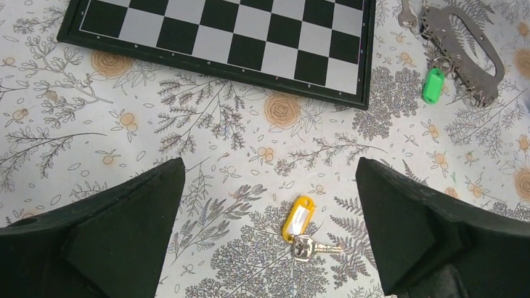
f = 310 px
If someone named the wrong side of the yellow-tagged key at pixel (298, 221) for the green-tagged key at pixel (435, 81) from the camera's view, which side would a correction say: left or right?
right
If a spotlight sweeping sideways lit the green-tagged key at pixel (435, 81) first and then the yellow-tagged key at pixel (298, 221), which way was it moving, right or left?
left
